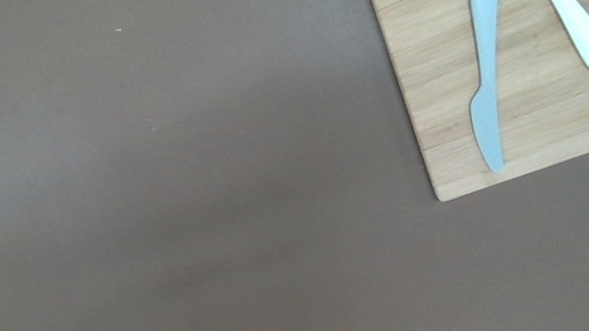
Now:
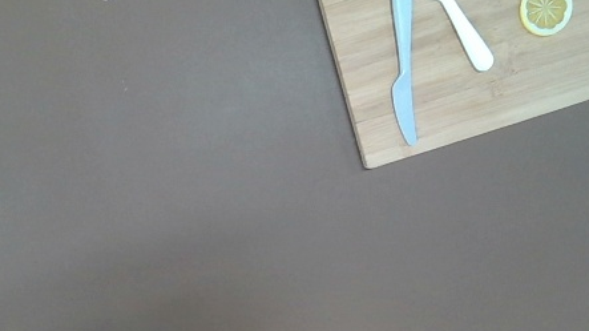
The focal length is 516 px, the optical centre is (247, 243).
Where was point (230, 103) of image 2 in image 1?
[271, 135]
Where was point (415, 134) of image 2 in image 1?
[501, 158]
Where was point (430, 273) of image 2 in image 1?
[520, 313]
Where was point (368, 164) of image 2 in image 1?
[440, 196]
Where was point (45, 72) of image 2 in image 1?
[69, 118]
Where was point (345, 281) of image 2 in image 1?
[415, 323]
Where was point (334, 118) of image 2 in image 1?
[397, 144]
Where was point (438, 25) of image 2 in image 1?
[535, 15]
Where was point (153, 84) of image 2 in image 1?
[183, 121]
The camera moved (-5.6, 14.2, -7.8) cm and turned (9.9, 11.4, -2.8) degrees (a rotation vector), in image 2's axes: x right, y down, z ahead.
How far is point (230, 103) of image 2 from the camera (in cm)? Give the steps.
Match in image 1: (271, 135)
Lens distortion: small
Corrected for the turn = (271, 135) rotated by (-9.9, -11.4, 2.8) degrees = (171, 224)
Parallax in y = 224 - 103 = 121 px
Pixels from centre = 224 - 243 = -19 px
Depth = (focal length · move down - pixels from centre · move ahead) / parallax = (516 · 14.2 - (-19) · (-7.8)) / 121 = (7327.2 - 148.2) / 121 = 7179 / 121 = 59.3 cm
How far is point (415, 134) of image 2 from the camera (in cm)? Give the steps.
Match in image 1: (501, 158)
Lens distortion: small
Corrected for the turn = (501, 158) rotated by (-9.9, -11.4, 2.8) degrees = (383, 260)
Parallax in y = 260 - 134 = 126 px
Pixels from centre = 260 - 243 = 17 px
Depth = (focal length · move down - pixels from centre · move ahead) / parallax = (516 · 14.2 - 17 · (-7.8)) / 126 = (7327.2 - (-132.6)) / 126 = 7459.8 / 126 = 59.2 cm
